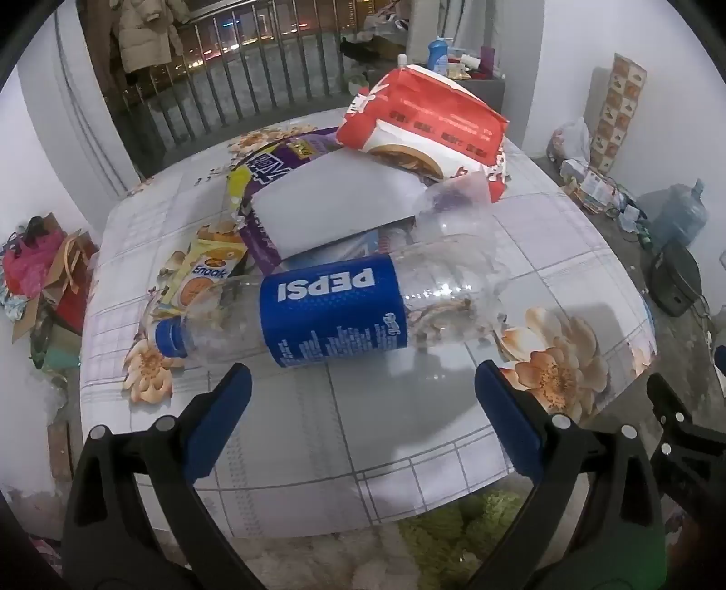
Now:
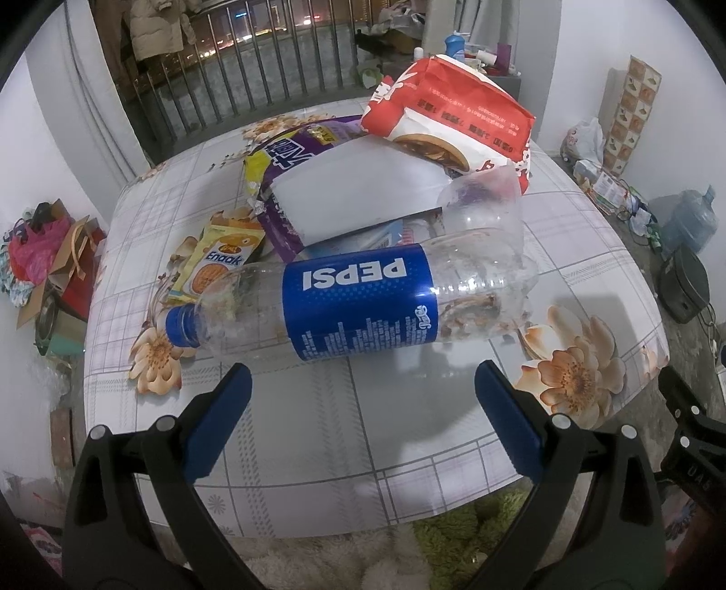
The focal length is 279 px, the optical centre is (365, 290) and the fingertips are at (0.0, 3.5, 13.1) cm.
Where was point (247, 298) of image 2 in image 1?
[230, 310]
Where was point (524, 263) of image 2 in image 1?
[496, 267]
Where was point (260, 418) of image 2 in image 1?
[246, 423]
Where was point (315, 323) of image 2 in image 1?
[291, 332]
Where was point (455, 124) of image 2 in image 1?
[428, 132]
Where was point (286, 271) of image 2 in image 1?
[263, 283]
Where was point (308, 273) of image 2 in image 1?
[283, 285]
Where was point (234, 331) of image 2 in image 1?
[218, 341]
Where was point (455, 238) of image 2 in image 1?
[429, 246]
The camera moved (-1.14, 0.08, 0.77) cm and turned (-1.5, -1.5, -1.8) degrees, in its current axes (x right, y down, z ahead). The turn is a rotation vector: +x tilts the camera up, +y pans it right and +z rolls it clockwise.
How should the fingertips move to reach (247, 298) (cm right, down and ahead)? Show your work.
Match in image 1: (230, 310)
Lens distortion: small
Corrected for the turn = (230, 310) rotated by (1.5, 1.5, 1.8) degrees = (239, 298)
Parallax in x = 239 - 247 = -8 px, too small to triangulate
Estimated depth ≈ 14.4 cm
Right of the camera ≈ -6.5 cm
Down from the camera ≈ 0.4 cm
Offset = (right, down, depth) - fingertips = (-6.5, 0.4, 14.4) - (0.0, 3.5, 13.1) = (-6.5, -3.1, 1.3) cm
Between the fingers? no
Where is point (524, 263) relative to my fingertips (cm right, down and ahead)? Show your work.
Match in image 1: (496, 267)
Lens distortion: too large to triangulate
Estimated depth ≈ 14.6 cm
Right of the camera ≈ 9.5 cm
Down from the camera ≈ -1.6 cm
Offset = (right, down, depth) - fingertips = (9.5, -1.6, 14.6) - (0.0, 3.5, 13.1) = (9.5, -5.1, 1.5) cm
Between the fingers? no
